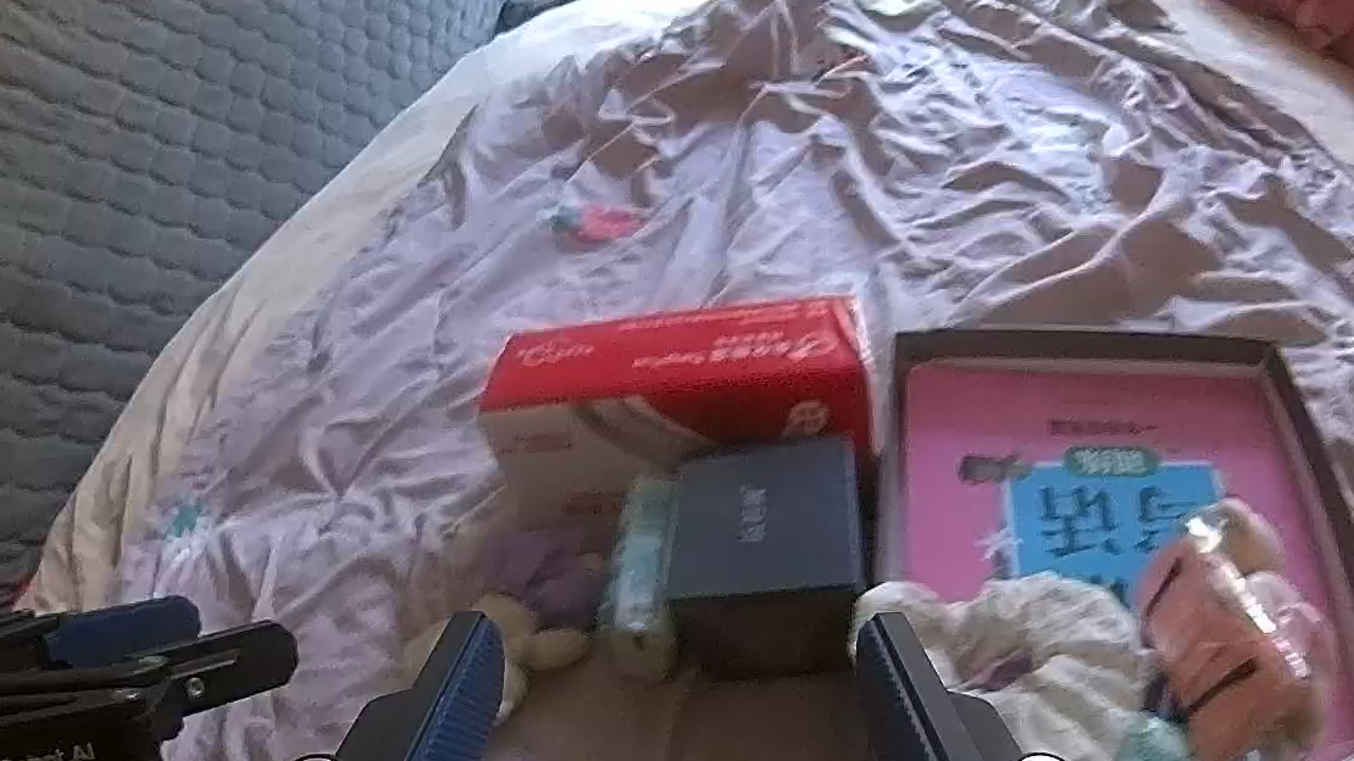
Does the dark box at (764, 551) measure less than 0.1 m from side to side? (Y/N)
Y
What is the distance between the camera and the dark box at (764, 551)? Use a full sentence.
Looking through the camera, the dark box at (764, 551) is about 27.6 cm away.
